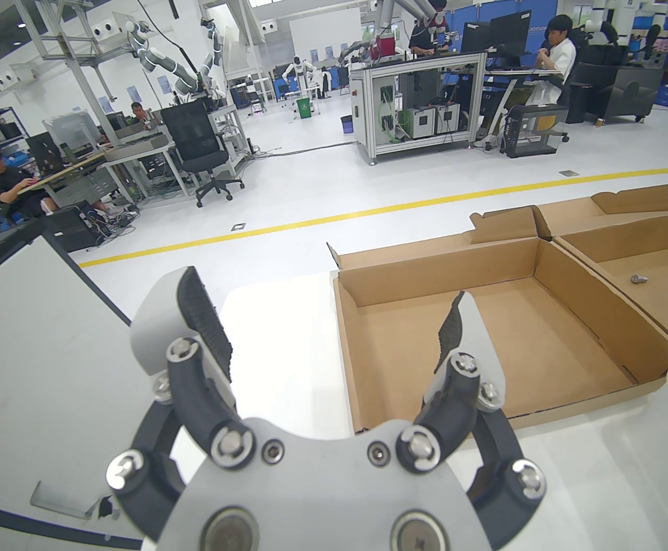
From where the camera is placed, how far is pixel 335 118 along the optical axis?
4.776 meters

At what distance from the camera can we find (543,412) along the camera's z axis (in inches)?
8.76

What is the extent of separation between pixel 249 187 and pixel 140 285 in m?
1.770

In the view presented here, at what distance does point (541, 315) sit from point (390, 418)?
10.09 inches

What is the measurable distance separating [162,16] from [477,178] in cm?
517.8

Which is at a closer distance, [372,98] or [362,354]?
[362,354]

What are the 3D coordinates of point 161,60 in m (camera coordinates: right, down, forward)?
(-1.845, -2.458, 2.599)

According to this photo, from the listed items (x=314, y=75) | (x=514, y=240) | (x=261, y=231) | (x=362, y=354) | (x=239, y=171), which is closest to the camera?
(x=362, y=354)

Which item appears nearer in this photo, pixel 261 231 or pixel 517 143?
pixel 261 231

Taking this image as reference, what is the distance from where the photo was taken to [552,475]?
8.00 inches

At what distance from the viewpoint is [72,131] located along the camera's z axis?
10.316 ft

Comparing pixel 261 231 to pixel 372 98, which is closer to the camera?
pixel 261 231

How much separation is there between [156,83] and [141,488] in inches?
212.03

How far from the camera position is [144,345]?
0.264ft

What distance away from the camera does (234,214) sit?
2.568 metres

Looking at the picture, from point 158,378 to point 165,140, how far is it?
4.027 meters

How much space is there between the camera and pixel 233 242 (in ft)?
6.983

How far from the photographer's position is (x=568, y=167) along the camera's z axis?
7.099 ft

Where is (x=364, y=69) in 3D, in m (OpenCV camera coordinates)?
(0.390, -2.091, 2.391)

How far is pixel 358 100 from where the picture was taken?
2752mm

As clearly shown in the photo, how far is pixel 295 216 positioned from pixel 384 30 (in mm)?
2293

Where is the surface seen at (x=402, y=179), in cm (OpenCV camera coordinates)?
(77.3, -99.7, 246.9)

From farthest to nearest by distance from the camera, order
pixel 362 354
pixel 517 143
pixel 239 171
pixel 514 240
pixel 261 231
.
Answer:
1. pixel 239 171
2. pixel 517 143
3. pixel 261 231
4. pixel 514 240
5. pixel 362 354
